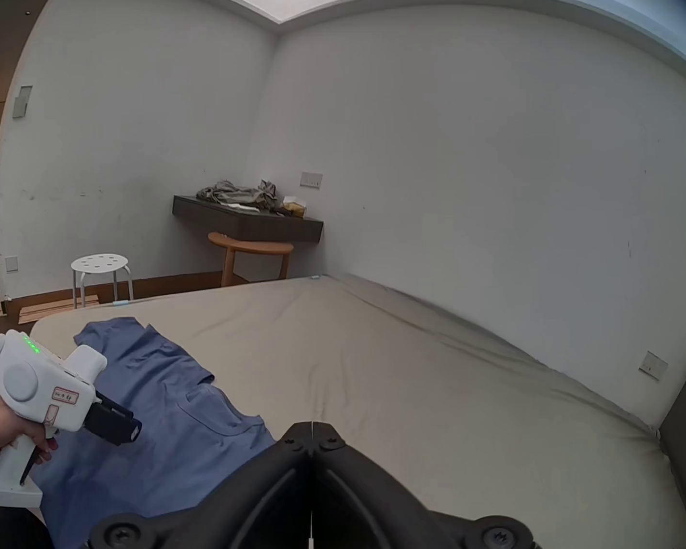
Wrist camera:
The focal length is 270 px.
[request] Find the depth of the spot at (364, 365).
[reply] about 0.69 metres
[request] Work out how far the spot at (265, 158) is from the camera's viewpoint.
[reply] about 1.96 metres
[request] Measure the straight-line distance from the spot at (408, 85) to the spot at (167, 259).
[reply] about 2.02 metres
